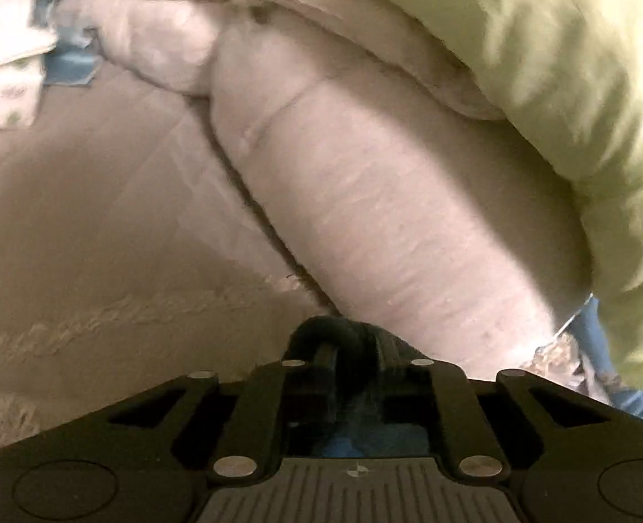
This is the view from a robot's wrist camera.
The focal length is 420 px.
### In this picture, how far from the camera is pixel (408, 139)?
Around 21.7 centimeters.

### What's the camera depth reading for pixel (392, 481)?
Estimated at 5.8 centimeters.

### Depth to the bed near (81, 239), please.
It's 21.4 centimeters away.

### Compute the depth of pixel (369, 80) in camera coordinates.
Roughly 22.1 centimeters from the viewpoint.

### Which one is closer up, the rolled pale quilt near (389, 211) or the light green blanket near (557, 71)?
Looks like the light green blanket.

